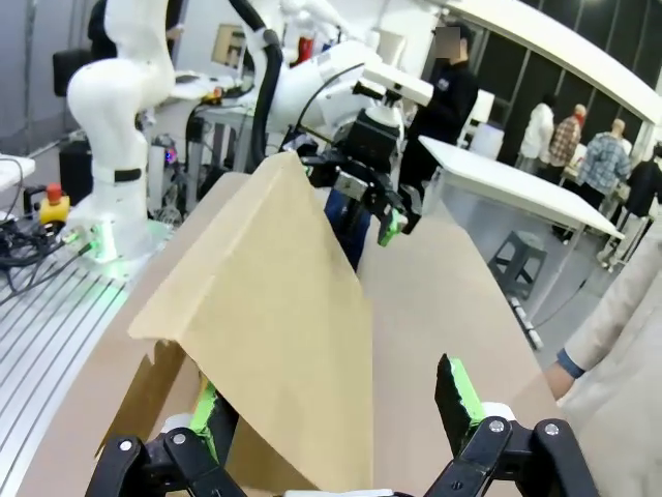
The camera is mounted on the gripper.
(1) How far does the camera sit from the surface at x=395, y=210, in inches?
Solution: ~13.5 in.
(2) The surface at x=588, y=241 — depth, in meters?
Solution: ~4.242 m.
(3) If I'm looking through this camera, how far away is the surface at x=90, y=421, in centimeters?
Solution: ~27.5 cm.
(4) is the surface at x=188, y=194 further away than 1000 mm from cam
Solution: Yes.
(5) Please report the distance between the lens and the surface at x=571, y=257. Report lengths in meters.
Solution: ~3.515 m.
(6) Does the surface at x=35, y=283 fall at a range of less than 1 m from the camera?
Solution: Yes.
